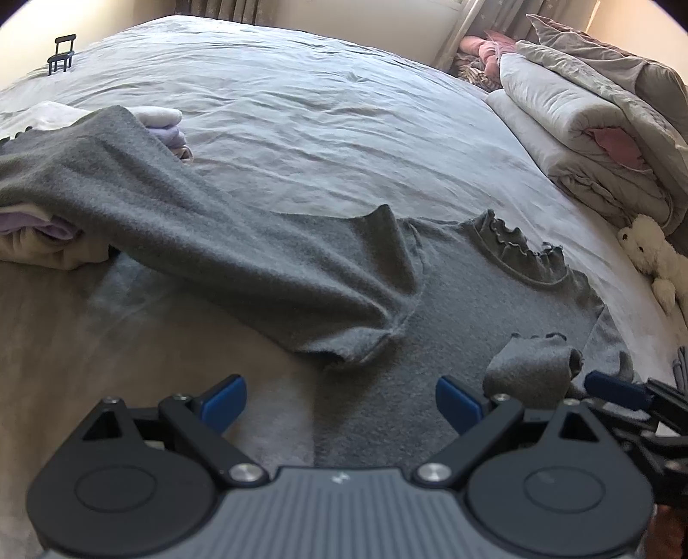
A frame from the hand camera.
is point [385, 177] behind point [126, 376] depth-wise -> yep
is point [511, 218] behind point [124, 360] depth-wise -> yep
is point [295, 65] behind point [437, 250] depth-wise -> yep
In this picture, how far from the camera is point [573, 127]? -> It's 45.2 cm away.
Could you tell me how far apart point [126, 376] and point [295, 65] really are? -> 71.1 cm
Please give distance of point [511, 218] from point [124, 360]. -> The distance is about 42.6 cm.
